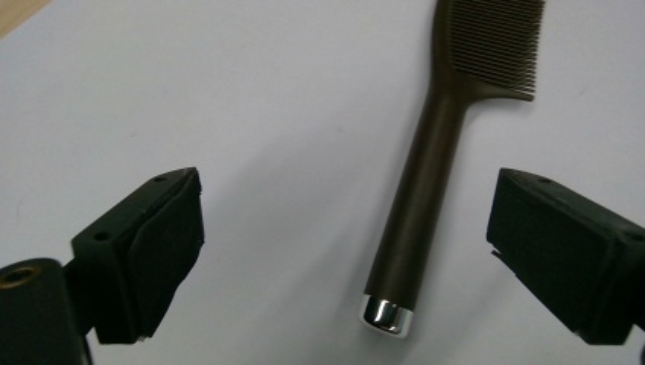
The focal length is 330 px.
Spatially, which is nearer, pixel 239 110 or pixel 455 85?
pixel 455 85

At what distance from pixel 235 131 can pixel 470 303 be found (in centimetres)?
13.4

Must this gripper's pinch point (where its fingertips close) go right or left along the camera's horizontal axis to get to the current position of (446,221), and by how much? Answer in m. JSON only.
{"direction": "right", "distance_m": 0.043}

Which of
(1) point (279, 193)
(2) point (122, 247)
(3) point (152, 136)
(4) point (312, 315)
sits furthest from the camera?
(3) point (152, 136)

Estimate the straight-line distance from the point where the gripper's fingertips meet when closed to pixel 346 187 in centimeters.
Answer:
3.8

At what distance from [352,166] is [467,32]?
0.088m

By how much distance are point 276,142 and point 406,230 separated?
7.9 centimetres

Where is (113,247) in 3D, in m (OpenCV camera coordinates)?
(-0.039, 0.012, 0.061)

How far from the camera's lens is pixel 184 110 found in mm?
181

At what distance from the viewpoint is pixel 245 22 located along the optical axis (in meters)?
0.196

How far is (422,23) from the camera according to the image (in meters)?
0.176

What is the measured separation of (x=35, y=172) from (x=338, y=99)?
0.172 metres

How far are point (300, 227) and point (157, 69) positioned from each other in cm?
13.2

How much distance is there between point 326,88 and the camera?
0.171 meters

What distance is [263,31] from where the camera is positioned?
0.191 m

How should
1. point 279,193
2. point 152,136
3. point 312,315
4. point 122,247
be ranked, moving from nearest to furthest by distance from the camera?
point 122,247, point 312,315, point 279,193, point 152,136

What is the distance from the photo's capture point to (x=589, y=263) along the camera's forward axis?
63 millimetres

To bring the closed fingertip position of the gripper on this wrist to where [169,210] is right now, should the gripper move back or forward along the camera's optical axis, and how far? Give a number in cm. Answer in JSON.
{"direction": "back", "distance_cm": 3.6}

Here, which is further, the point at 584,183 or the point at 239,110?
the point at 239,110

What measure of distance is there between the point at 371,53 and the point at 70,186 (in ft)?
0.576

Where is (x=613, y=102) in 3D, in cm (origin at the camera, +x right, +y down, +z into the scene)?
(13.0, -3.6, 14.6)

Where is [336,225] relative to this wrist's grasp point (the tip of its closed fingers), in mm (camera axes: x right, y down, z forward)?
(-3, 12, 33)

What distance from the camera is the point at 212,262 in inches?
5.87

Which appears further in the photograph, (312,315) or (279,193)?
(279,193)

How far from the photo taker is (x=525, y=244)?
80 mm

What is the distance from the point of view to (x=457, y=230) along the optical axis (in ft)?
0.452

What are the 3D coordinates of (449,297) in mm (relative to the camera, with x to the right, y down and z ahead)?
(50, 45, 130)
